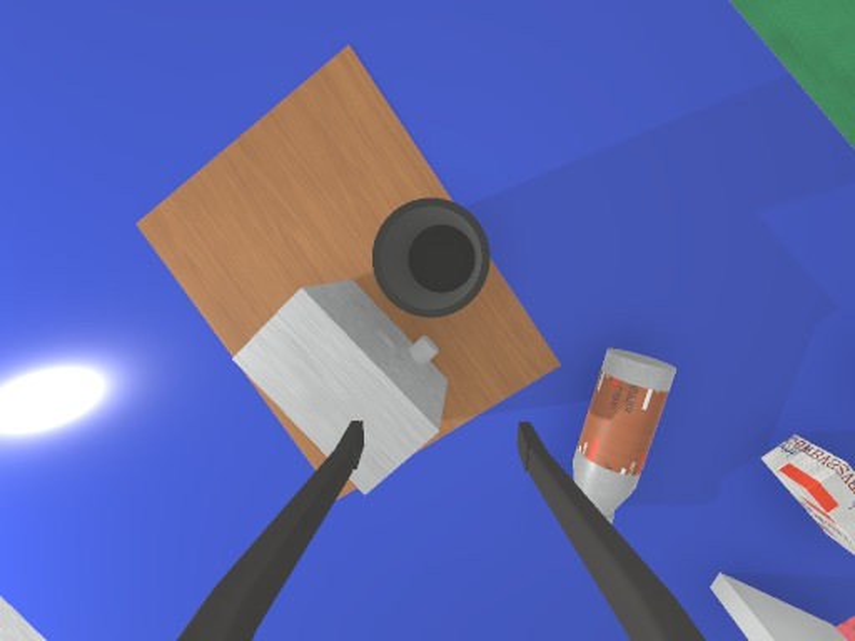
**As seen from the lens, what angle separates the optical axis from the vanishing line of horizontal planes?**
80°

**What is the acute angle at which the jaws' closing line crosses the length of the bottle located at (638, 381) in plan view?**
77°

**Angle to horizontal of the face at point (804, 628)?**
90°

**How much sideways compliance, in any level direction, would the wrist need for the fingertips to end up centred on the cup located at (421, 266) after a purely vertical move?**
3 in

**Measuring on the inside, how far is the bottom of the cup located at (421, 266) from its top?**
3 in

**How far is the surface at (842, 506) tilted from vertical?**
90°

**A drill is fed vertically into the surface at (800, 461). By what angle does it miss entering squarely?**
90°

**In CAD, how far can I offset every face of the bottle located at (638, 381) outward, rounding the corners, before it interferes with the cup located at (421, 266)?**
4 in

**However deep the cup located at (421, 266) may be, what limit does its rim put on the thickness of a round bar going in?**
2 in

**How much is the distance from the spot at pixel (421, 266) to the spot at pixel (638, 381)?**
7 in

